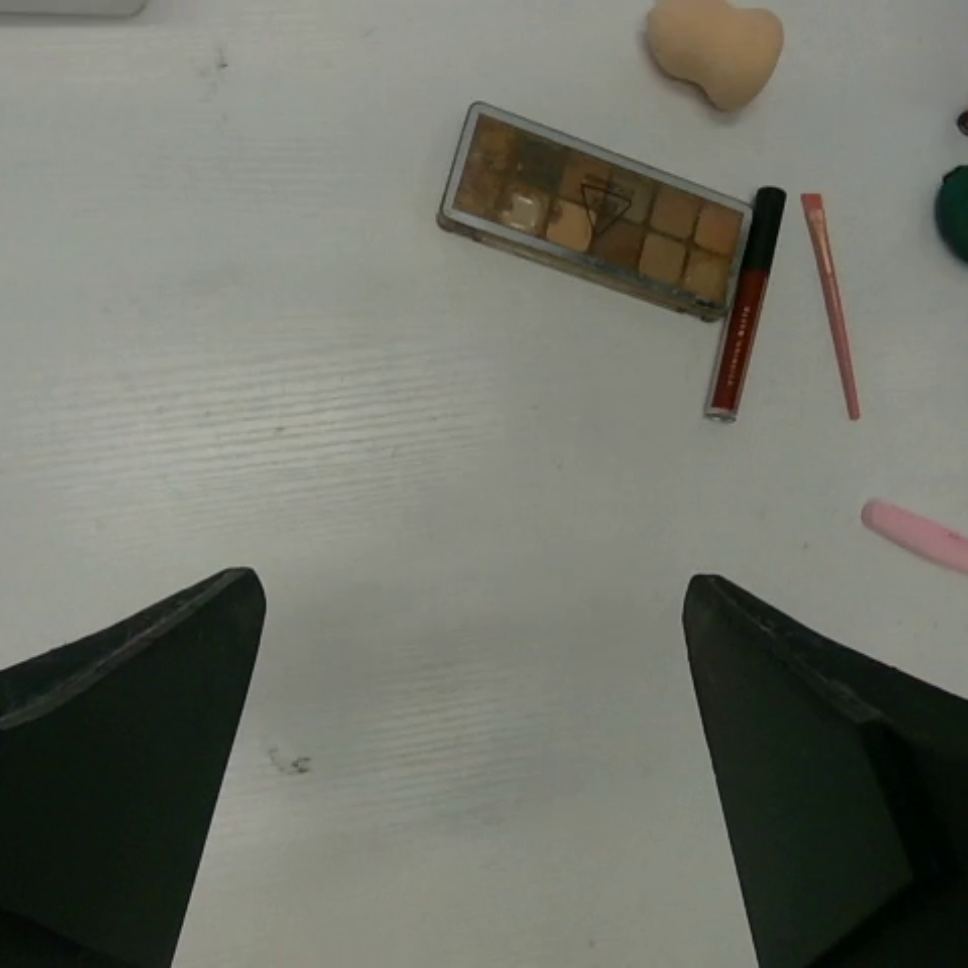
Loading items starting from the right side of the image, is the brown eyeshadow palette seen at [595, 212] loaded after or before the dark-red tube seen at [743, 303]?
After.
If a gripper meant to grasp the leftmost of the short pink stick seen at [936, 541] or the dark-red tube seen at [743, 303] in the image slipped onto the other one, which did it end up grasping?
The short pink stick.
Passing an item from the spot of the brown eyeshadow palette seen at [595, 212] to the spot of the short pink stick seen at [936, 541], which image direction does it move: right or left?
Right.
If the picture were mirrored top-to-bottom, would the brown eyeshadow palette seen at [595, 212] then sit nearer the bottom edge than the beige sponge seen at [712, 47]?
No.
